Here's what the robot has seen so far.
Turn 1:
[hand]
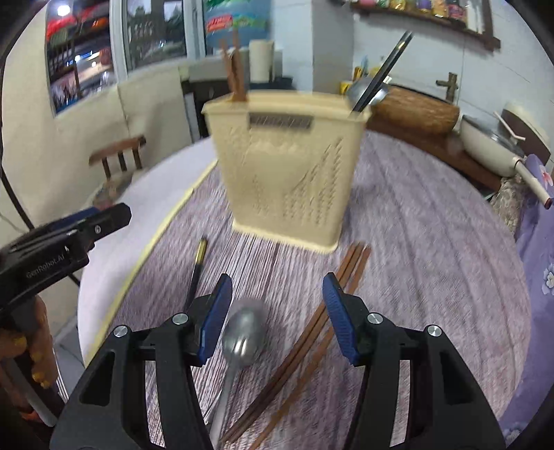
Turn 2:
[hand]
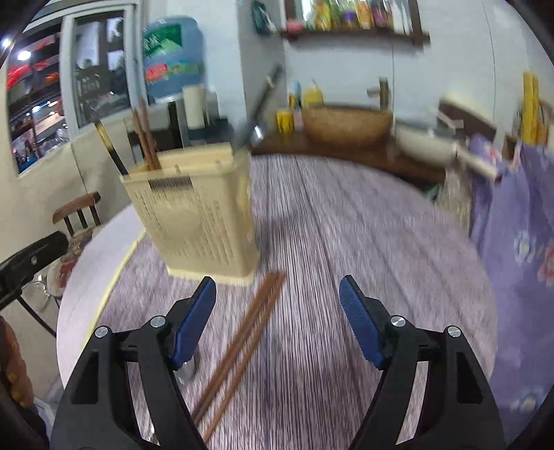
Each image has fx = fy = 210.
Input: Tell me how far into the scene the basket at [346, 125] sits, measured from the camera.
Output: About 0.644m
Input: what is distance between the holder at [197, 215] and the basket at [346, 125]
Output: About 0.633m
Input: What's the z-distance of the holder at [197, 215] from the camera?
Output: About 0.202m
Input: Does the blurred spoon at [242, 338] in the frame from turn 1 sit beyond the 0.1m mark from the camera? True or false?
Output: True
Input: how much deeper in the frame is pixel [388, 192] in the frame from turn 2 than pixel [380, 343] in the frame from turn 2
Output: About 0.373m
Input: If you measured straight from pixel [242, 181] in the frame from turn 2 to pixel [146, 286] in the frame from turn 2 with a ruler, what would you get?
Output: About 0.214m
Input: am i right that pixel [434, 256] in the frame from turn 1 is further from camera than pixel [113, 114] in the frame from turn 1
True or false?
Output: False
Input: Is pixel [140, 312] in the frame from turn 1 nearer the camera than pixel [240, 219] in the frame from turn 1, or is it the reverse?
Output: Pixel [140, 312] in the frame from turn 1
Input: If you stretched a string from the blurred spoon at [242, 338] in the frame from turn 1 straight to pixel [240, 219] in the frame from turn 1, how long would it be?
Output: About 0.143m
